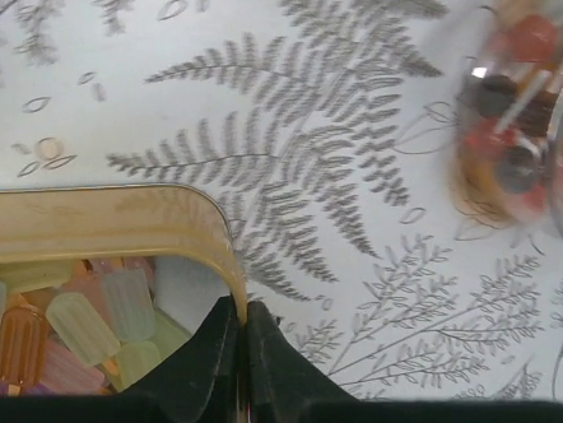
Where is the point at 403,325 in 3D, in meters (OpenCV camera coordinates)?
(0.049, 0.046, 0.203)

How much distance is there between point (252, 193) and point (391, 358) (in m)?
0.093

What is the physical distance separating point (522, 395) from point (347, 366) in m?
0.087

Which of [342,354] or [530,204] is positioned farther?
[342,354]

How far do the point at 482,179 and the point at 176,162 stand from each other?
107 mm

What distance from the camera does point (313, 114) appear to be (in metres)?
0.172

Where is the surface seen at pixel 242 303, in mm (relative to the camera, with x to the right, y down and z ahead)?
(-10, 24, 126)

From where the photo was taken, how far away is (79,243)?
12.2cm

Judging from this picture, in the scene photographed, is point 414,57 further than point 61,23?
Yes

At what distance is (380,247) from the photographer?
191 millimetres

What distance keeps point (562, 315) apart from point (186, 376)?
190 millimetres

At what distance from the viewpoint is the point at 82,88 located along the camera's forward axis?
0.155 meters

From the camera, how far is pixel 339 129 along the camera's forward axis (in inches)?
6.89

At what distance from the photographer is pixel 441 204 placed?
0.625ft

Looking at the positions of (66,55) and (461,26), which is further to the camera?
(461,26)

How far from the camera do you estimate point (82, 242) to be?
12.3cm

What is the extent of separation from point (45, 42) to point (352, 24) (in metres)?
0.096

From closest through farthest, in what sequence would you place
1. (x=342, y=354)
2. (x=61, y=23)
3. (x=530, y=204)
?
(x=61, y=23), (x=530, y=204), (x=342, y=354)

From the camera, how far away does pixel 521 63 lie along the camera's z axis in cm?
16.9

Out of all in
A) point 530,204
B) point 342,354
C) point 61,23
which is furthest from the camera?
point 342,354

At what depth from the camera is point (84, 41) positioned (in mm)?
152

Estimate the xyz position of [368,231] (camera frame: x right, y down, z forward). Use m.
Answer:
(0.032, 0.008, 0.188)

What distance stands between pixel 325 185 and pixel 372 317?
59 millimetres
